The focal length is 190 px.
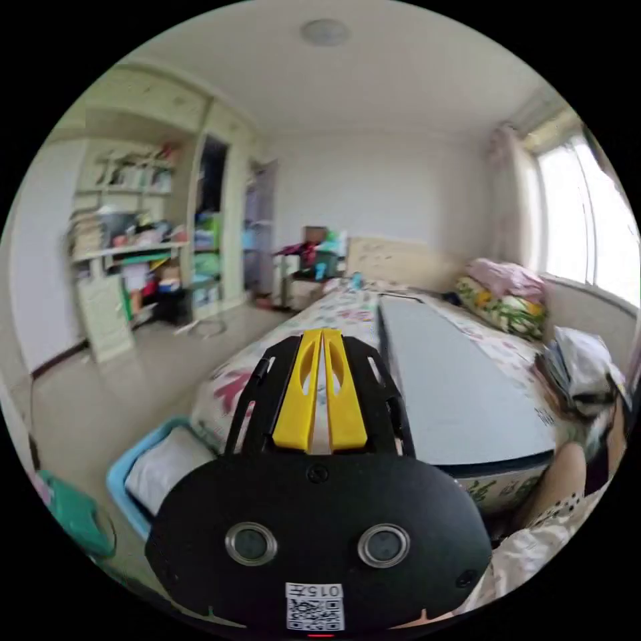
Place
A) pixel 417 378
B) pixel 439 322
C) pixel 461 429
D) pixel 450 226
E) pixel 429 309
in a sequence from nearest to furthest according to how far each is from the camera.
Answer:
pixel 461 429
pixel 417 378
pixel 439 322
pixel 429 309
pixel 450 226

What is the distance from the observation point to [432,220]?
4519 mm

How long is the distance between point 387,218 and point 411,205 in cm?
85.5

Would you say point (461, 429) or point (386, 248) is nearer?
point (461, 429)

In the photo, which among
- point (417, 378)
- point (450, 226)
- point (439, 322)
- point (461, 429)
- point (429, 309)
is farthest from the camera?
point (450, 226)

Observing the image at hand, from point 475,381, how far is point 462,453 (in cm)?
88.6

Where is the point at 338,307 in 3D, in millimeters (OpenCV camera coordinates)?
(315, -366, 3399)

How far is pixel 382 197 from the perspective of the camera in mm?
4699

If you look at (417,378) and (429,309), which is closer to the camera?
(417,378)

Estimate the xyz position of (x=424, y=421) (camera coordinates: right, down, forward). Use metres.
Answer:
(0.681, 0.617, 1.046)

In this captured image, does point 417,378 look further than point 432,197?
No

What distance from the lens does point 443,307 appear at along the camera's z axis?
3860mm

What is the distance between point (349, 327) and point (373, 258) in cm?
392.3

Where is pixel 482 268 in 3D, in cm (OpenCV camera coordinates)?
(389.8, -142.7, 345.2)

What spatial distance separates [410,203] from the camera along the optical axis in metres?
4.515

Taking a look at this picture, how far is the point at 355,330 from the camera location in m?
2.444

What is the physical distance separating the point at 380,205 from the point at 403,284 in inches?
98.75

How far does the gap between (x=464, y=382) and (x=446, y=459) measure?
88.9cm

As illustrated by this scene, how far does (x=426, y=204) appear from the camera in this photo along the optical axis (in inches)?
172.43

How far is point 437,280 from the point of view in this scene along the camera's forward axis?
5162 millimetres

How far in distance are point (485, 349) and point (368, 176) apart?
18.168ft

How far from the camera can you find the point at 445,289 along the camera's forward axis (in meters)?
5.155

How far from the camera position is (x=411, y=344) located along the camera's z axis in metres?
2.040
